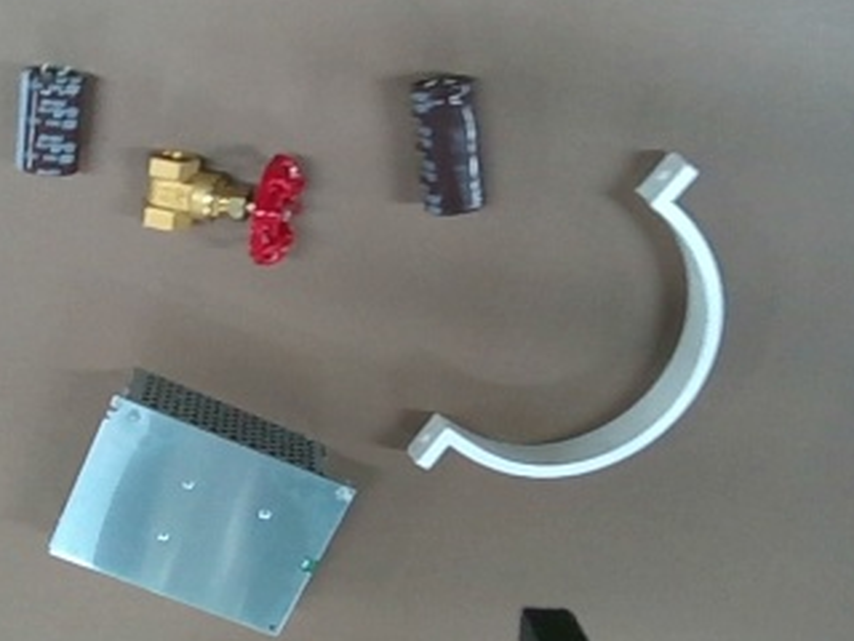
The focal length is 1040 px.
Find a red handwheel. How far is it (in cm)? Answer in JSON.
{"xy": [284, 180], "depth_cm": 46.8}
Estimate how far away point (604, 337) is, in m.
0.533
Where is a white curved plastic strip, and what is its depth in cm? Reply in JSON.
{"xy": [623, 436], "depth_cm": 52.9}
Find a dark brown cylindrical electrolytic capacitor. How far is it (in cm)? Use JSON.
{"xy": [444, 100], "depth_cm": 46.9}
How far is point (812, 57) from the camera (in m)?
0.489
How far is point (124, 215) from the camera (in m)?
0.511
